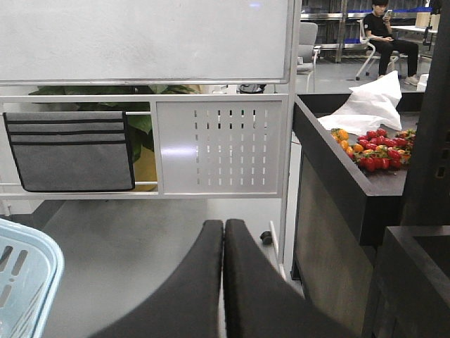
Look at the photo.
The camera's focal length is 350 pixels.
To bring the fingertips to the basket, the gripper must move 21 centimetres left, 17 centimetres down and 22 centimetres forward.
